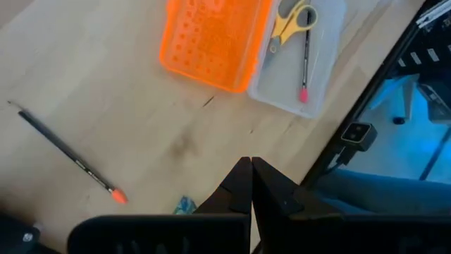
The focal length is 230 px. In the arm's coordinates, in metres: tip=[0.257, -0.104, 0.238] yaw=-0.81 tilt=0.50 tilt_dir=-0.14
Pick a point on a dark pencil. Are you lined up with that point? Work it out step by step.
Dark pencil: pixel (67, 152)
Spot straight below the gripper: (169, 135)
Gap right in the picture ~ -0.129 m
Gap up in the picture ~ -0.018 m
Picture right, in the arm's axes = (cos(yaw), sin(yaw)) = (cos(-0.81), sin(-0.81)) = (0.689, -0.724)
Picture up, in the arm's axes = (-sin(yaw), cos(yaw)) = (0.724, 0.689)
Move = gap right * picture right + gap up * picture up = -0.129 * (0.689, -0.724) + (-0.018) * (0.724, 0.689) = (-0.102, 0.081) m
Target = tip + move = (0.257, -0.104) + (-0.102, 0.081) = (0.155, -0.023) m
Distance to move = sqrt((-0.102)**2 + 0.081**2) = 0.130 m
Lined up (within 0.02 m)? 0.130 >= 0.02, so no
